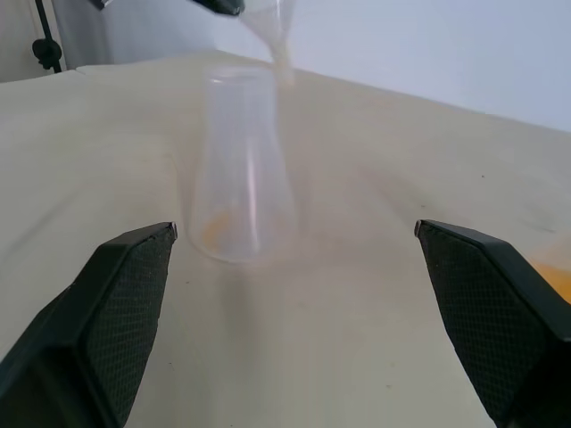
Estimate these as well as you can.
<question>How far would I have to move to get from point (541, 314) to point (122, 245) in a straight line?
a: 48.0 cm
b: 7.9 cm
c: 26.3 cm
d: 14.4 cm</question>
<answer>b</answer>
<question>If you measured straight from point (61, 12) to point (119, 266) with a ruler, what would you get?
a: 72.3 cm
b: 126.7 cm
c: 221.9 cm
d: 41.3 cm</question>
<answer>b</answer>
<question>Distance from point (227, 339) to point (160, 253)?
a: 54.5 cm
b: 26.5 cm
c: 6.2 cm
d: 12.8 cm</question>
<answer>d</answer>
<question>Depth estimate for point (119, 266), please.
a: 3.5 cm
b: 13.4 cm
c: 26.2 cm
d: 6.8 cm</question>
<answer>d</answer>
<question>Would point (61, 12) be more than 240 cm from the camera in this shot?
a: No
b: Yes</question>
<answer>a</answer>
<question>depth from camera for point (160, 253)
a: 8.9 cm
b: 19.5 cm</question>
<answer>a</answer>
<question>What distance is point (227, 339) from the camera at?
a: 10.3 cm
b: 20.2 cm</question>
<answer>b</answer>
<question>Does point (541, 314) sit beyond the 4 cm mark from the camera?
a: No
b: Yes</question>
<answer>b</answer>
